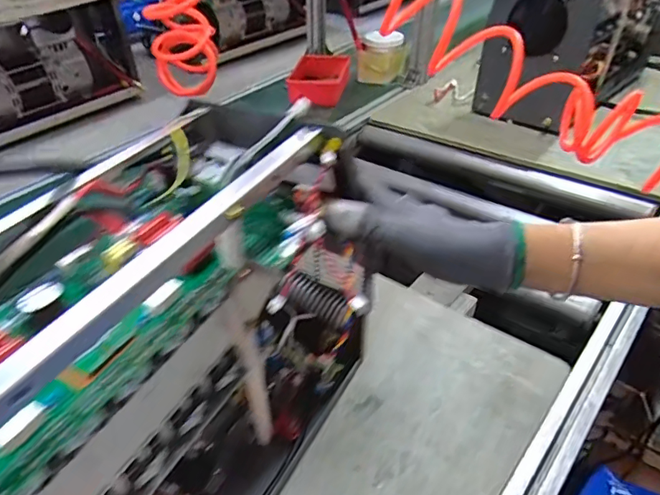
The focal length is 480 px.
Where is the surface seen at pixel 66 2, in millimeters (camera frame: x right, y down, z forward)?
(-322, -297, 583)

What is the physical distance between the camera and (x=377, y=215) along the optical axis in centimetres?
37.3

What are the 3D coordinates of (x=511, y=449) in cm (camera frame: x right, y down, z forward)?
(18.2, 20.6, 48.8)

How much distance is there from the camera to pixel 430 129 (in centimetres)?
109.9

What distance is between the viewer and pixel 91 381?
0.842 feet

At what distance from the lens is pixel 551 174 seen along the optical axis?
36.95 inches

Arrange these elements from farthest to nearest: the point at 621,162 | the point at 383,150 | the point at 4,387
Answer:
the point at 383,150, the point at 621,162, the point at 4,387

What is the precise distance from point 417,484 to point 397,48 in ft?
3.690

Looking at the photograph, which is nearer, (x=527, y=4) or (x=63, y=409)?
(x=63, y=409)

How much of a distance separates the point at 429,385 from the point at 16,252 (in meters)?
0.443

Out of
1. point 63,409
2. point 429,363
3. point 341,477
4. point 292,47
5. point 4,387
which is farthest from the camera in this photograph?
point 292,47

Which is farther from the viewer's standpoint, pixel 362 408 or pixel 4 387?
pixel 362 408

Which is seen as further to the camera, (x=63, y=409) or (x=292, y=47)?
(x=292, y=47)

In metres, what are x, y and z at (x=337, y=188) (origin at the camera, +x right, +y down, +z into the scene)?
(0.005, -0.050, 0.420)

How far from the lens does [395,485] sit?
0.460 meters

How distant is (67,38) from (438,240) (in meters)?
1.127

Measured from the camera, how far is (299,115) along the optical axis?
0.407 meters

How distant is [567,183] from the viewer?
922 millimetres

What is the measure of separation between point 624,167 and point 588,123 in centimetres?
44.2

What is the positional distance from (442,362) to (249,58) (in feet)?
4.269

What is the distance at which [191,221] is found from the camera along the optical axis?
0.314 meters

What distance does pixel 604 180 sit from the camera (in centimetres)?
90.7

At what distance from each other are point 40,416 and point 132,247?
129mm
